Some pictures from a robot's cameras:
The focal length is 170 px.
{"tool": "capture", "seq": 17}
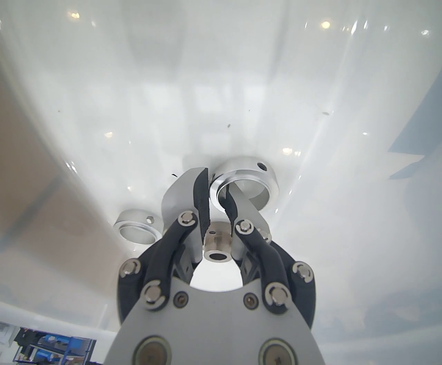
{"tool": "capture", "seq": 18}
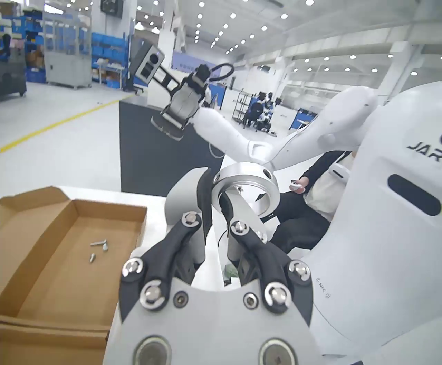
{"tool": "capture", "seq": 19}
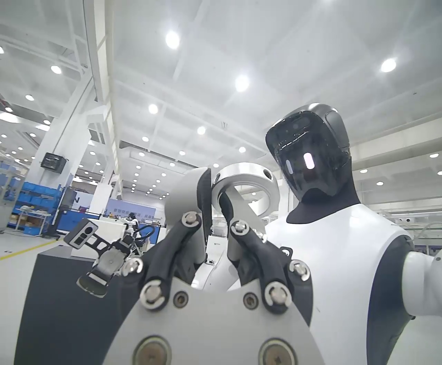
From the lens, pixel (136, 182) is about 321 inches away.
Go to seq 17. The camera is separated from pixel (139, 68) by 3 inches.
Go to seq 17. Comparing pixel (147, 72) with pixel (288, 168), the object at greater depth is pixel (288, 168).
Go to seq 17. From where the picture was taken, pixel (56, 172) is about 5 inches away.
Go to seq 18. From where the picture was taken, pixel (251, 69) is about 254 inches away.
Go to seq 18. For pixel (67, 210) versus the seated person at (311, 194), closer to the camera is pixel (67, 210).
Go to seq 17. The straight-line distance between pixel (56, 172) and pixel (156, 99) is 4 inches.
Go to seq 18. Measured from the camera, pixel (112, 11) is 162 inches away.
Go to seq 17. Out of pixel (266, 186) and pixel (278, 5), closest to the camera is pixel (278, 5).
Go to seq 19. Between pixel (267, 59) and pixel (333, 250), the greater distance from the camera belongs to pixel (267, 59).
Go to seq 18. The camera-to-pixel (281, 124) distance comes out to 257 inches.
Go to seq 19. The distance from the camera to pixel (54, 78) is 186 inches.
